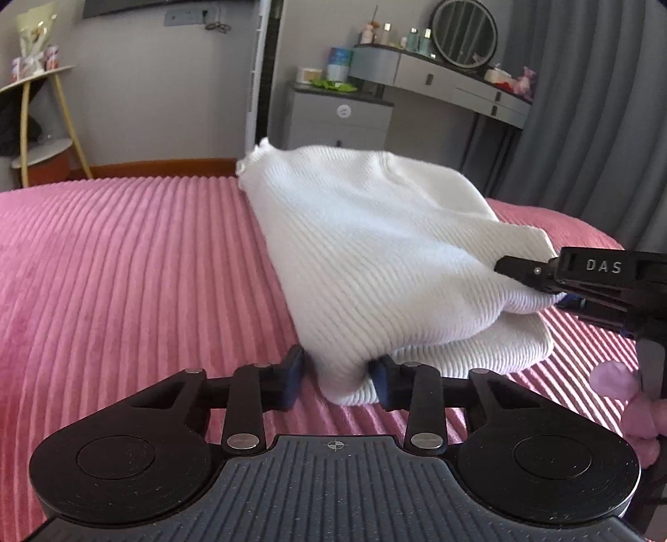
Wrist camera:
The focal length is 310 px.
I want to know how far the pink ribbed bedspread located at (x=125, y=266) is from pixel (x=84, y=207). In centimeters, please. That's roughly 12.9 cm.
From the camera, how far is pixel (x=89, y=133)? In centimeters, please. Its depth is about 115.1 cm.
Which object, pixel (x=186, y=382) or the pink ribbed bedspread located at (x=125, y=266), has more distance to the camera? The pink ribbed bedspread located at (x=125, y=266), by depth.
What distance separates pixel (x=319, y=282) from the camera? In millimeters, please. 146 mm, roughly.
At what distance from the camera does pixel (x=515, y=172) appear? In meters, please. Somewhere near 1.309 m.
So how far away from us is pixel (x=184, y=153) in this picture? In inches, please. The depth is 56.2 in.
